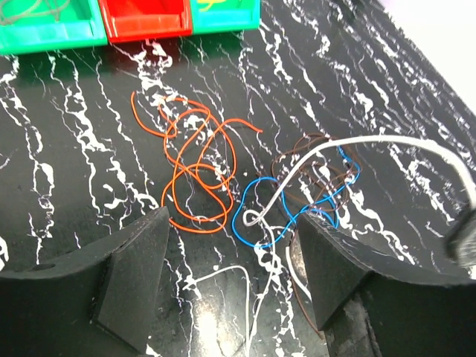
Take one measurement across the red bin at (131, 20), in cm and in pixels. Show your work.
True span ~ 11.9 cm
Opposite edges: (103, 21), (191, 21)
Span in pixels = 191 - 103 = 88 px
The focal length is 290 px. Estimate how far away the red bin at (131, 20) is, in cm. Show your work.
Distance from the camera = focal length * true span / span in pixels = 290 * 11.9 / 88 = 39.2 cm
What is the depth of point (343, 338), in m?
0.089
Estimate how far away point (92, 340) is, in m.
0.071
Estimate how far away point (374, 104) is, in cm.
51.7
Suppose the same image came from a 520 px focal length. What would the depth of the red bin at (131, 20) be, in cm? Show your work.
Distance from the camera = focal length * true span / span in pixels = 520 * 11.9 / 88 = 70.3 cm
